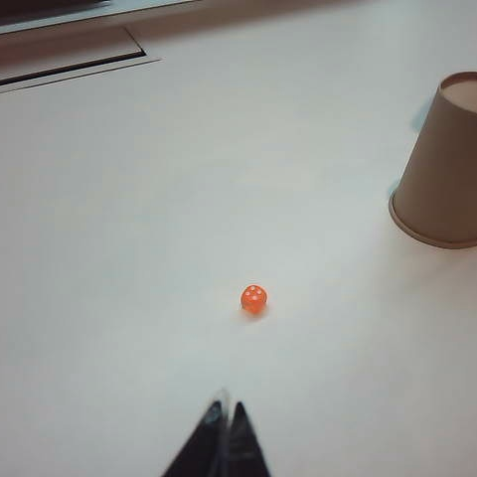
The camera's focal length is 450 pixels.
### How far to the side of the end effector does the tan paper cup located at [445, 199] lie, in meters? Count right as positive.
0.117

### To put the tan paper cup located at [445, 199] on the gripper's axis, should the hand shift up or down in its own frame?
down

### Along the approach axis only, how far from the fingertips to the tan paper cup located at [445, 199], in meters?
0.195

